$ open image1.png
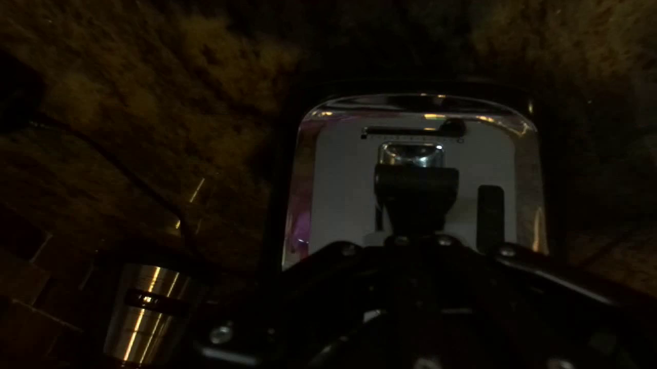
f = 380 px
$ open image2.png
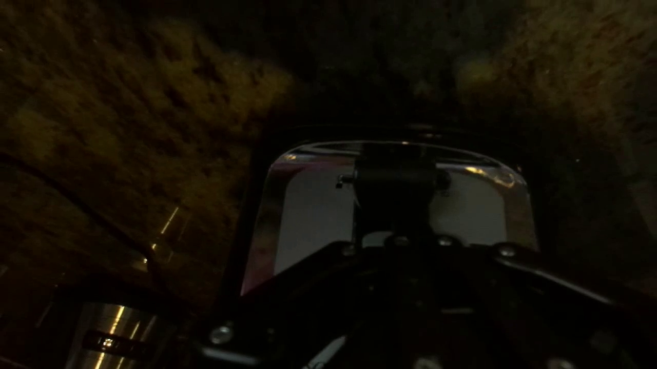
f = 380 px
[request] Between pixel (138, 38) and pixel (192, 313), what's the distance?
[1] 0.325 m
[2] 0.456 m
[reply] [2] 0.456 m
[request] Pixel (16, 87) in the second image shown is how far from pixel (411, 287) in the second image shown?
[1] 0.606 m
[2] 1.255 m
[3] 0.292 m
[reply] [3] 0.292 m
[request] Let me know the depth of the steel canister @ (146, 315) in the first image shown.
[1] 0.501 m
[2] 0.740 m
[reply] [1] 0.501 m
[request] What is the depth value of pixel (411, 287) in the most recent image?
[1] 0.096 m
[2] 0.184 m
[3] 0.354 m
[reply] [1] 0.096 m
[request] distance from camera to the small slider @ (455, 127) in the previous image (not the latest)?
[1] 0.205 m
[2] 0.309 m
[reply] [1] 0.205 m
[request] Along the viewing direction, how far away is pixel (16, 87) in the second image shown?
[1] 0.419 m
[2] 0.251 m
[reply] [2] 0.251 m
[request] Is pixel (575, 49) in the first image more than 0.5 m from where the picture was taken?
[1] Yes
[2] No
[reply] [2] No
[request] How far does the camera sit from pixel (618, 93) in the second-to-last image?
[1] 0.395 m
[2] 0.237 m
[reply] [2] 0.237 m
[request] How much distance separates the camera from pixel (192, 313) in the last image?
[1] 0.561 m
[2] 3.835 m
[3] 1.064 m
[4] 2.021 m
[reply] [1] 0.561 m
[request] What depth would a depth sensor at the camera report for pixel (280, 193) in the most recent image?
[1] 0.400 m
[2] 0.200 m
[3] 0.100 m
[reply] [2] 0.200 m
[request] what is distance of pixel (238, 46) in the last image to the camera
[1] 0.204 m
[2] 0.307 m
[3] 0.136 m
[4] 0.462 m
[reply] [1] 0.204 m
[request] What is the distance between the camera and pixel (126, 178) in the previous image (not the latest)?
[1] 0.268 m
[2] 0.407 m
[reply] [2] 0.407 m
